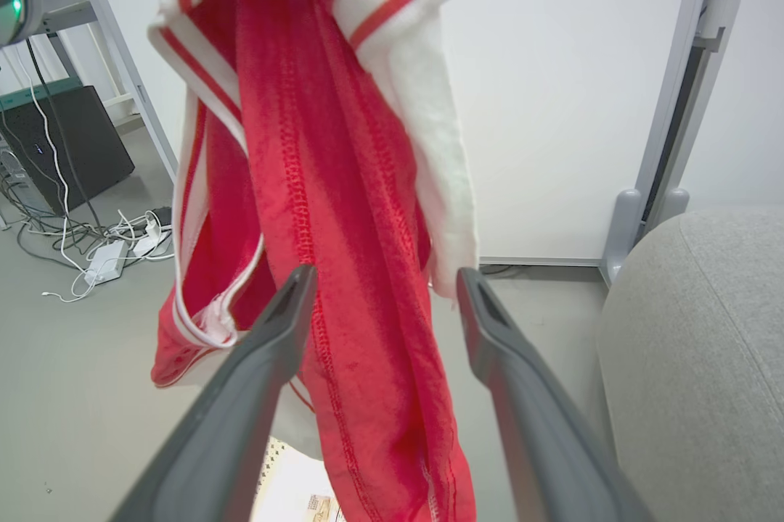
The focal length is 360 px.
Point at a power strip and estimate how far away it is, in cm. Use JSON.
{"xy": [106, 265], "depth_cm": 109.6}
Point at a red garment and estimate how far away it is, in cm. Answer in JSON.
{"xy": [325, 185], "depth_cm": 12.1}
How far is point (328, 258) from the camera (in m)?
0.12
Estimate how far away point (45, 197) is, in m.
1.45
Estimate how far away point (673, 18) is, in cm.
48.2
